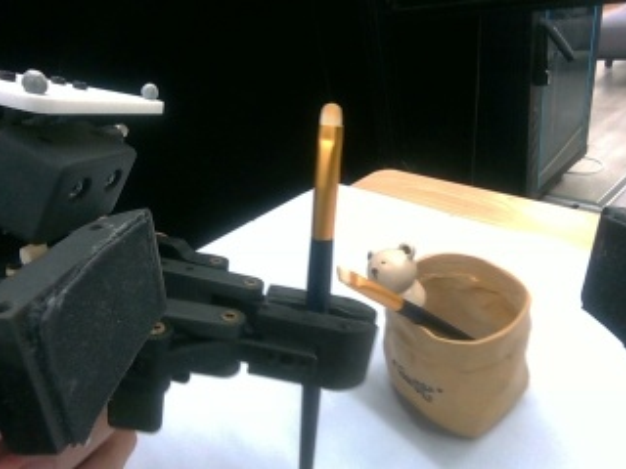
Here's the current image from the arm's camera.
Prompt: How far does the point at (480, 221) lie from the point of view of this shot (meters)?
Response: Roughly 0.452 meters from the viewpoint.

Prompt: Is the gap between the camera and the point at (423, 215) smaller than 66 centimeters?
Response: yes

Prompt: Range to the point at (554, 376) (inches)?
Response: Roughly 9.9 inches from the viewpoint.

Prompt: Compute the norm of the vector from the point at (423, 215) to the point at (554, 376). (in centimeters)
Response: Approximately 22.8 centimeters.

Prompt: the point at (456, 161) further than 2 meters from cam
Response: no

